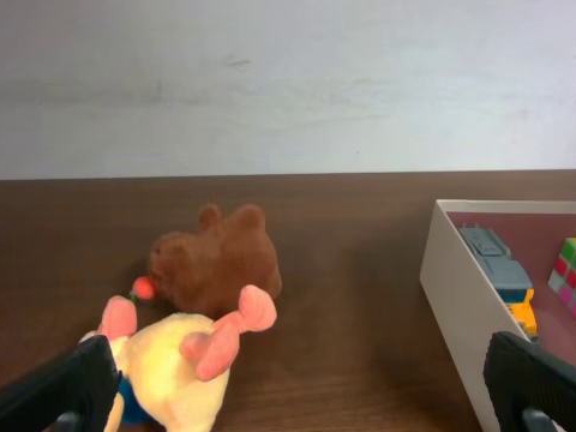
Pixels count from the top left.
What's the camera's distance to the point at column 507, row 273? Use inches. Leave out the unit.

11.5

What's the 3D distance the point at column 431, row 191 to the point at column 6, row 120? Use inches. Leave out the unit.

24.5

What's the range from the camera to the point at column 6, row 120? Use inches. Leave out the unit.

22.2

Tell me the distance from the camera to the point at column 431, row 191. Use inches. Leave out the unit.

22.7

